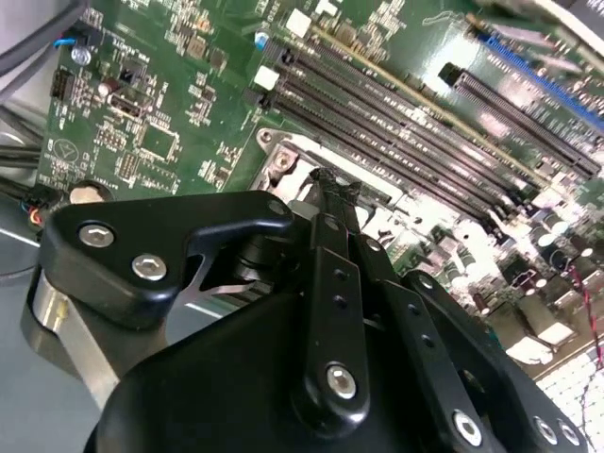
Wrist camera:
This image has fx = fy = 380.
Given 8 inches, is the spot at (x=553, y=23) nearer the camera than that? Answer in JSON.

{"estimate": true}

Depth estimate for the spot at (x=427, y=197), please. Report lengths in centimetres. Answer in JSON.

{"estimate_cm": 19.8}

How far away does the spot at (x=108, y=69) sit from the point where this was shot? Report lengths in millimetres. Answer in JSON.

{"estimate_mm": 166}

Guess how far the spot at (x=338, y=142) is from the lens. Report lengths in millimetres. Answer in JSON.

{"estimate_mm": 181}

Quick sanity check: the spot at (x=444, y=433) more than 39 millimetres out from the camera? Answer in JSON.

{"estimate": true}

